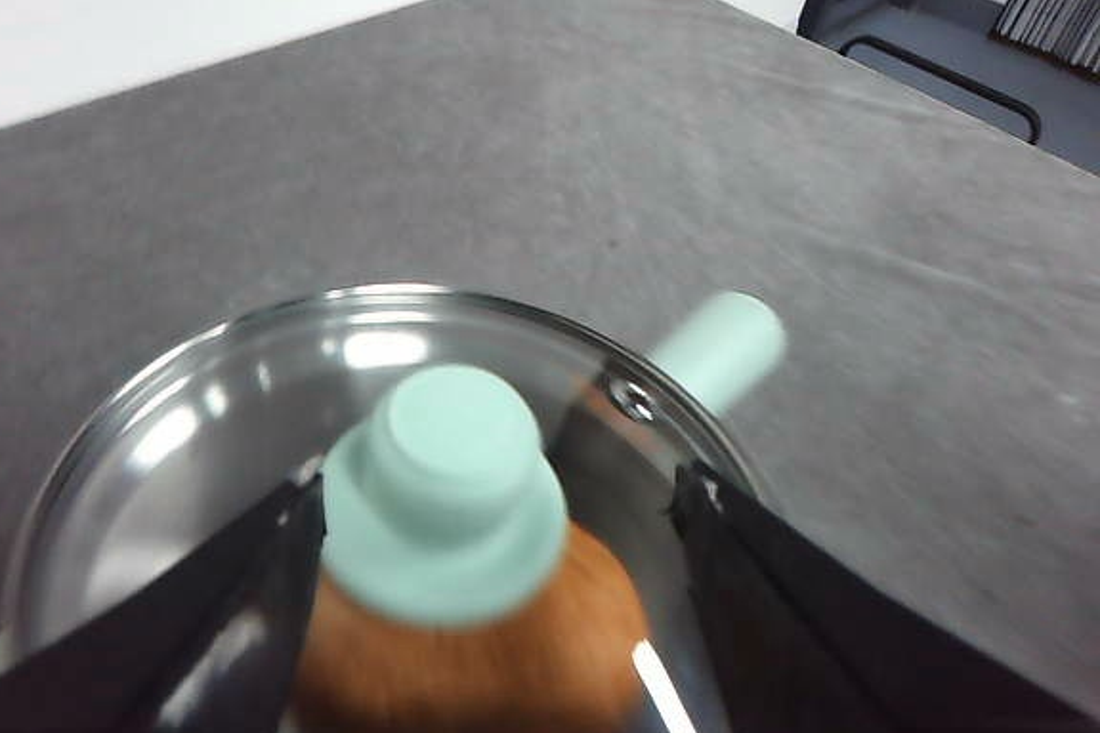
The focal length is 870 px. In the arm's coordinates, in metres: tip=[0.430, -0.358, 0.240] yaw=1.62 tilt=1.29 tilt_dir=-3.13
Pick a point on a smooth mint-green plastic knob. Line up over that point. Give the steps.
Smooth mint-green plastic knob: pixel (444, 502)
Where the gripper would land: (480, 673)
Error right in the image: about -0.009 m
Error up in the image: about 0.016 m
Image right, in the arm's axes = (cos(yaw), sin(yaw)) = (cos(1.62), sin(1.62)) = (-0.049, 0.999)
Image up, in the arm's axes = (-sin(yaw), cos(yaw)) = (-0.999, -0.049)
Move = error right * image right + error up * image up = -0.009 * (-0.049, 0.999) + 0.016 * (-0.999, -0.049) = (-0.016, -0.010) m
Target = tip + move = (0.430, -0.358) + (-0.016, -0.010) = (0.414, -0.368) m
Distance to move = sqrt((-0.016)^2 + (-0.010)^2) = 0.019 m
Lined up before the move (within 0.02 m)? 0.019 < 0.02, so yes
